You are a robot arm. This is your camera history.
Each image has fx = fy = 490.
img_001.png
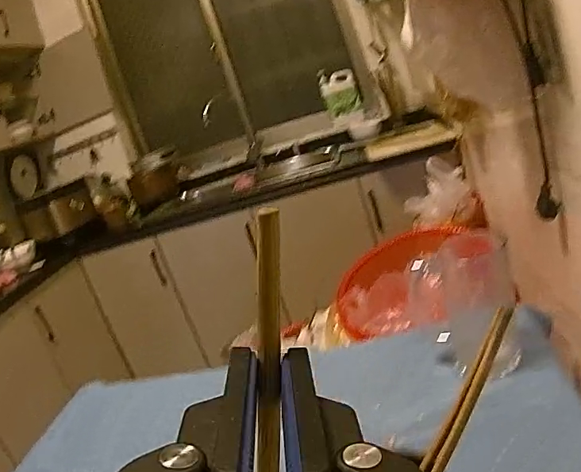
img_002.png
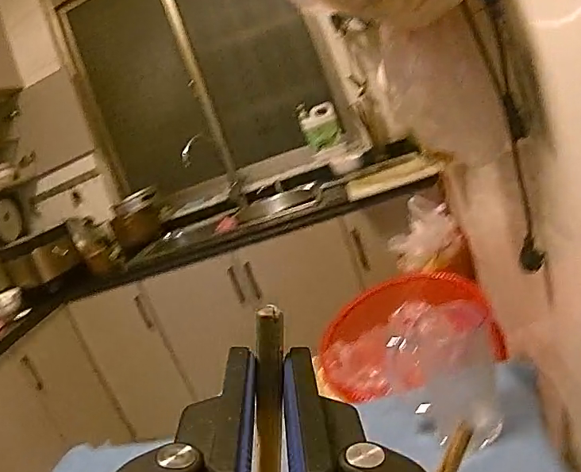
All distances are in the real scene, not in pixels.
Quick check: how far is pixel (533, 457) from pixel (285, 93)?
189 cm
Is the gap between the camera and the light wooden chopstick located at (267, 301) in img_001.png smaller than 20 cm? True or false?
true
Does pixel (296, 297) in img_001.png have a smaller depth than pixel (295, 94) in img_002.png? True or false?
true
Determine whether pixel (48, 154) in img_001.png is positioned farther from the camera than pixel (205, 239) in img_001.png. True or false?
true
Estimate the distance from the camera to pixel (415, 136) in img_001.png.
156 cm
